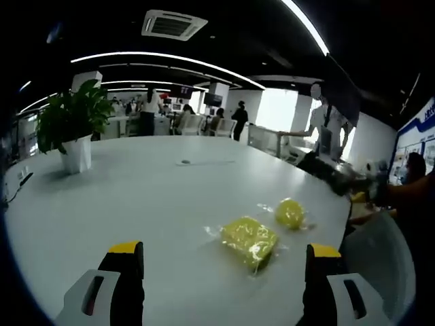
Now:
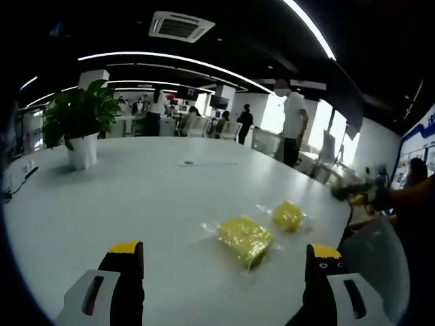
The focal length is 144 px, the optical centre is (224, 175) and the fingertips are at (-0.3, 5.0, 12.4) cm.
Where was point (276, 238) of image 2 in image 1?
[281, 237]
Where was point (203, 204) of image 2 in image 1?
[203, 205]
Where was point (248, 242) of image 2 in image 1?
[253, 243]
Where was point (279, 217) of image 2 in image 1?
[281, 215]
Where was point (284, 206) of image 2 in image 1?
[286, 203]
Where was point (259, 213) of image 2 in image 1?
[261, 212]
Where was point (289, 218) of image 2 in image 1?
[292, 216]
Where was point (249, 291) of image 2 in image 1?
[255, 294]
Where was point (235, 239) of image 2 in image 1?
[239, 241]
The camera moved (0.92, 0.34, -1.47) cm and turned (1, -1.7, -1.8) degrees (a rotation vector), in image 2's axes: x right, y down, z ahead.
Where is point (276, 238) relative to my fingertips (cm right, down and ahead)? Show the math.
Match in image 1: (281, 237)
Lens distortion: too large to triangulate
Depth by eye ≈ 27.5 cm
Right of the camera ≈ 11.3 cm
Down from the camera ≈ 13.8 cm
From the fingertips = (right, down, depth) - fingertips = (11.3, 13.8, 27.5) - (-0.3, 5.0, 12.4) = (11.6, 8.8, 15.1) cm
Between the fingers? no
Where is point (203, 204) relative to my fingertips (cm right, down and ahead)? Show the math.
Match in image 1: (203, 205)
Lens distortion: small
With the camera's turn undone = (203, 205) rotated by (-1, 1.7, 1.8) degrees = (206, 207)
Disparity in x = 206 - 203 = 3 px, too small to triangulate
Depth by eye ≈ 33.2 cm
Right of the camera = (x - centre x) · depth / focal length = (203 - 224) · 33.2 / 144 = -4.8 cm
Down from the camera = (y - centre y) · depth / focal length = (204 - 175) · 33.2 / 144 = 6.7 cm
From the fingertips = (right, down, depth) - fingertips = (-4.8, 6.7, 33.2) - (-0.3, 5.0, 12.4) = (-4.5, 1.7, 20.8) cm
Between the fingers? no
